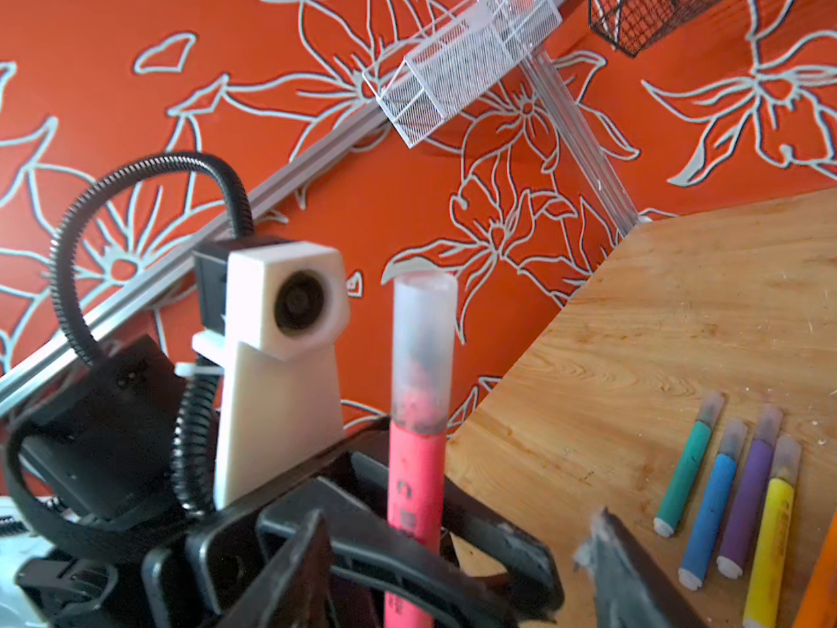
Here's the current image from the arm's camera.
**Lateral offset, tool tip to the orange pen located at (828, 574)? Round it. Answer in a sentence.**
The lateral offset of the orange pen located at (828, 574) from the gripper fingertips is 22 cm to the right.

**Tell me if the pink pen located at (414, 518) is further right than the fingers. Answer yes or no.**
no

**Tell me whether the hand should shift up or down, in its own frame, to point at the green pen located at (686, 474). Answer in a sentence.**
In the gripper's own frame, pointing straight at the green pen located at (686, 474) requires the gripper to move down.

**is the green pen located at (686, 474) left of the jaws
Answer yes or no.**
no

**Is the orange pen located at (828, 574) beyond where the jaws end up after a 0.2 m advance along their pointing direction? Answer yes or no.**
no

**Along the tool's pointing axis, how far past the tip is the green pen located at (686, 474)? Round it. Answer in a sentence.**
Depth-wise, along the approach, the green pen located at (686, 474) lies in front of the fingers by 19 cm.

